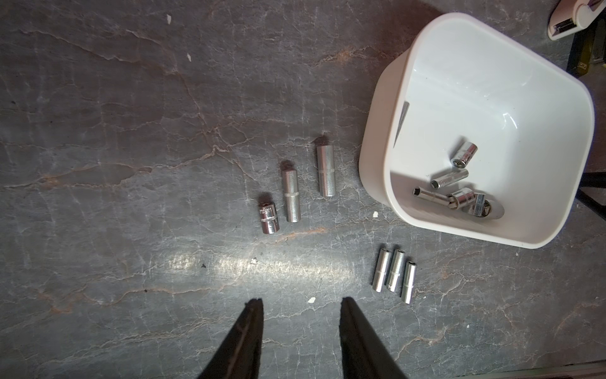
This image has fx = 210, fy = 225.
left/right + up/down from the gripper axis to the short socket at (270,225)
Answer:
left by 1.1in; down by 1.3in
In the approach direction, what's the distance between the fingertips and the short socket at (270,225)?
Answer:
~4.0in
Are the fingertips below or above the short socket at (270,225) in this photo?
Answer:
below
